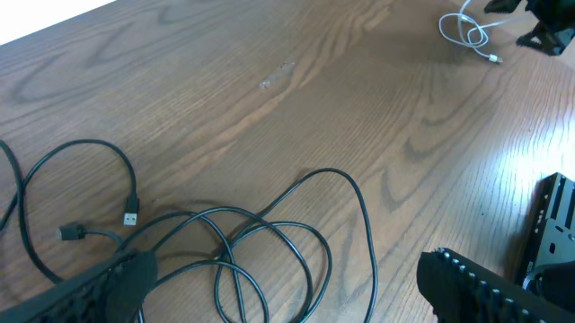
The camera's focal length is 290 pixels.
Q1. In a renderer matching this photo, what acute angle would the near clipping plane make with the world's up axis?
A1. ~59°

